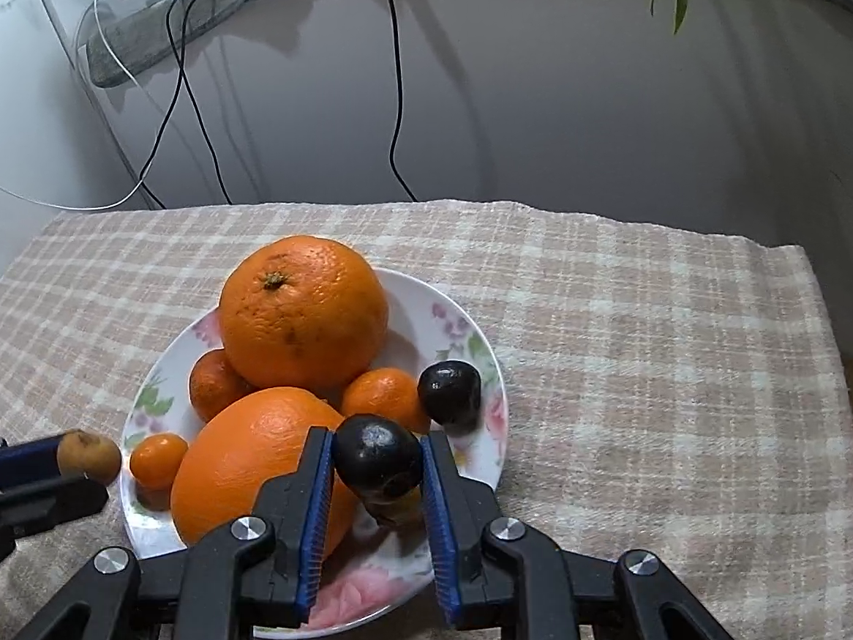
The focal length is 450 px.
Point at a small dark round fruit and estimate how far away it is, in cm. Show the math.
Position in the image: (450, 387)
Opposite edges: (449, 360), (449, 430)
Size in pixels = 430 - 360 = 70 px
Real size ≈ 2.6 cm
Depth = focal length · real size / size in pixels = 450 · 2.6 / 70 = 16.7 cm
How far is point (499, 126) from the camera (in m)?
0.39
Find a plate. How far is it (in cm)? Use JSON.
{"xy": [377, 569], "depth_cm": 14.3}
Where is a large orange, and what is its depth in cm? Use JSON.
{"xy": [303, 304], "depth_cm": 16.9}
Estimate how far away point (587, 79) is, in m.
0.31
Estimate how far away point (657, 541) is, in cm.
13.9
